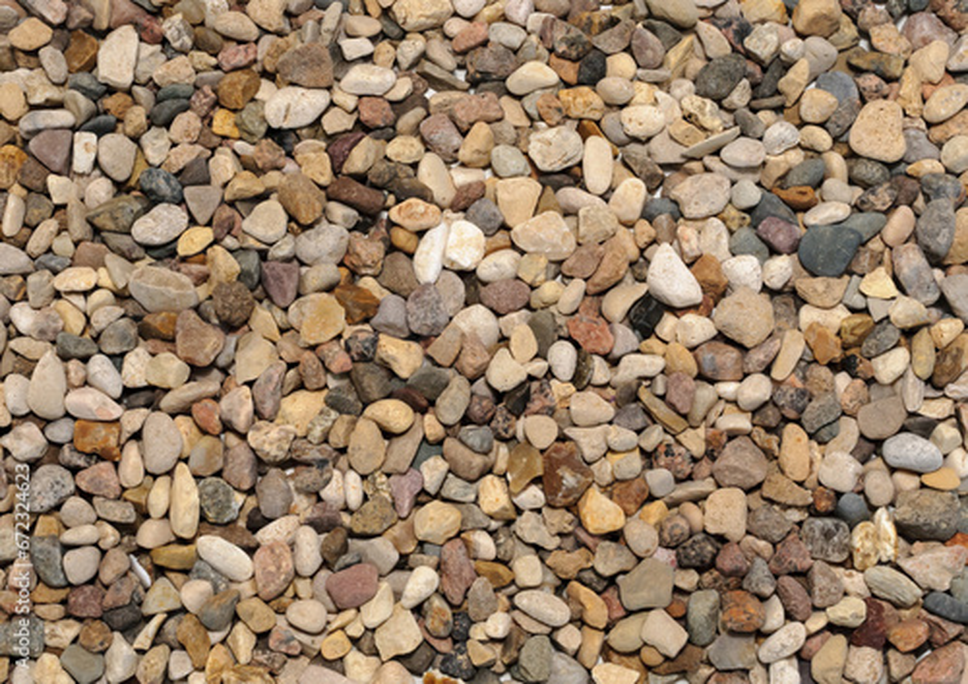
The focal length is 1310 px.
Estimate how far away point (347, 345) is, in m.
0.476
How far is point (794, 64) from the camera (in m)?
0.506
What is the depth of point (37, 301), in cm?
48.1
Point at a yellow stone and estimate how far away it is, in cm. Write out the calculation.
Position in the image: (794, 452)
Opposite edges: (792, 423), (796, 481)
Size in pixels = sqrt((796 - 792)**2 + (481 - 423)**2) = 58 px
Actual size ~ 2.1 cm
Depth = focal length * actual size / size in pixels = 1310 * 2.1 / 58 = 47.4 cm
